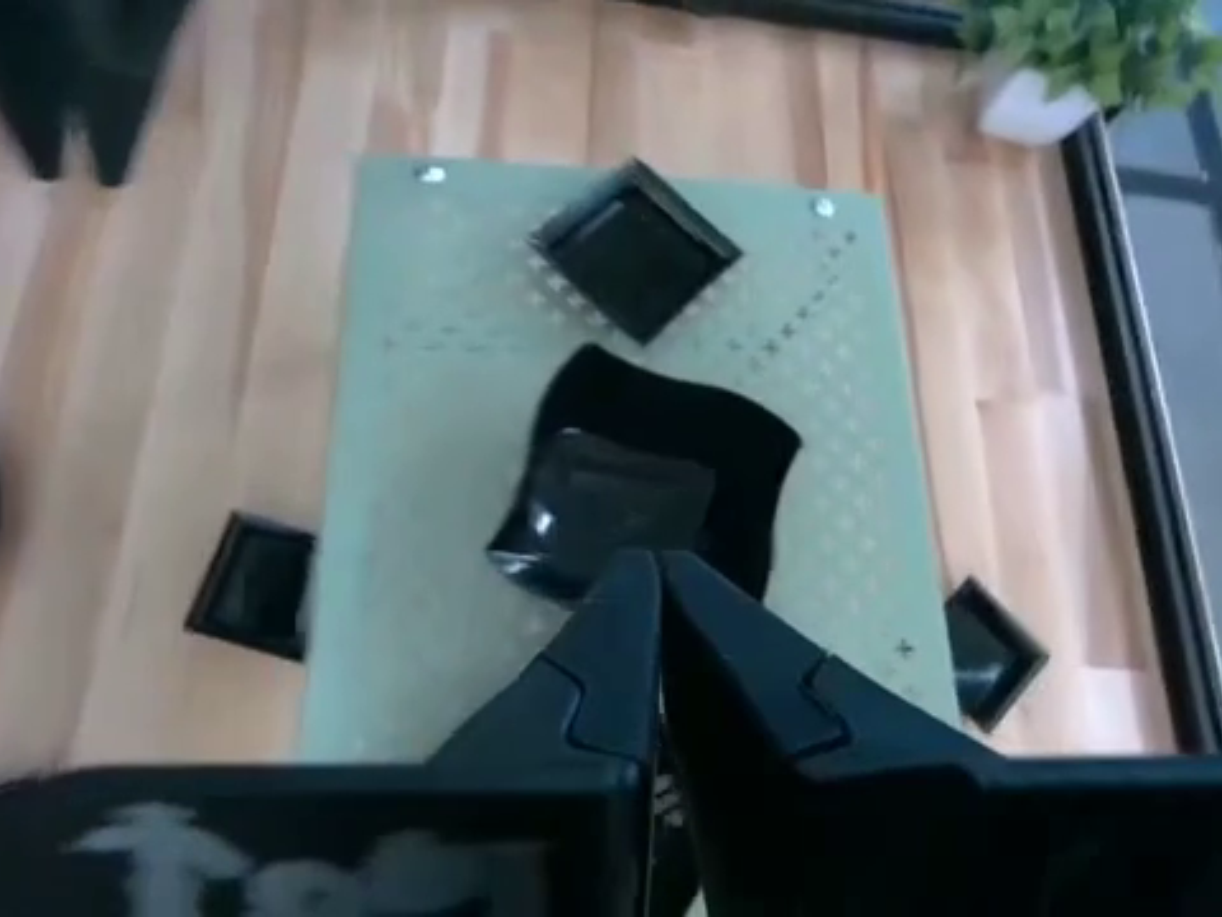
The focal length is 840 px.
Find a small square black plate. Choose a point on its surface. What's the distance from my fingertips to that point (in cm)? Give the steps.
Where the fingertips would meet: at (676, 598), depth ≈ 10.9 cm
Small square black plate: at (632, 245), depth ≈ 33.2 cm
Forward = object depth - fingertip depth = 33.2 - 10.9 = 22.3 cm
Right of the fingertips ≈ 0.4 cm
Down from the fingertips ≈ -10.2 cm
Total distance = √(forward² + right² + down²) = √(22.3² + 0.4² + (-10.2)²) = 24.5 cm
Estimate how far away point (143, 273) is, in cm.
46.6
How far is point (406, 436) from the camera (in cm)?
30.3
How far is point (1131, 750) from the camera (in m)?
0.464
